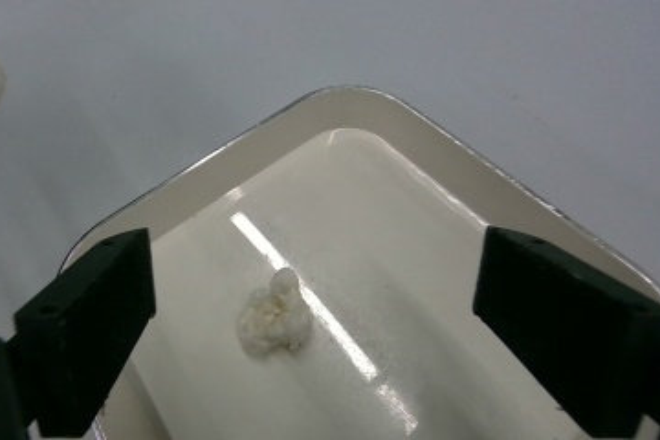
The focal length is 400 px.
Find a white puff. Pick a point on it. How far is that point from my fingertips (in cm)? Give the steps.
Where the fingertips would meet: pixel (309, 242), depth ≈ 11.2 cm
White puff: pixel (274, 325), depth ≈ 12.3 cm
Ahead = object depth - fingertip depth = 12.3 - 11.2 = 1.1 cm
Right of the fingertips ≈ -1.0 cm
Down from the fingertips ≈ 2.6 cm
Distance = √(ahead² + right² + down²) = √(1.1² + (-1.0)² + 2.6²) = 3.0 cm
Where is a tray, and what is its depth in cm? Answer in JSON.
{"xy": [347, 197], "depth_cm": 15.9}
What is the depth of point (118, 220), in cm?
14.5
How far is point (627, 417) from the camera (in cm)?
6.0
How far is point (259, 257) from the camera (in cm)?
14.8
